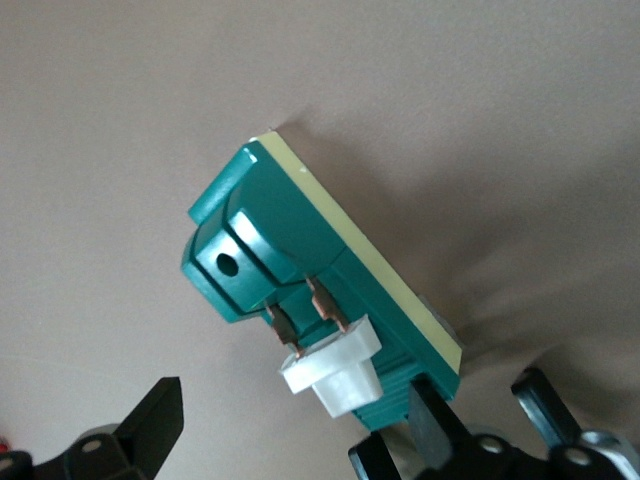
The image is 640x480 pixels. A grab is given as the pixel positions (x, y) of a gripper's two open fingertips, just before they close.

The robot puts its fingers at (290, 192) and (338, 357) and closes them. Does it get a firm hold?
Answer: No

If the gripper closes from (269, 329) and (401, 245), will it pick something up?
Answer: Yes

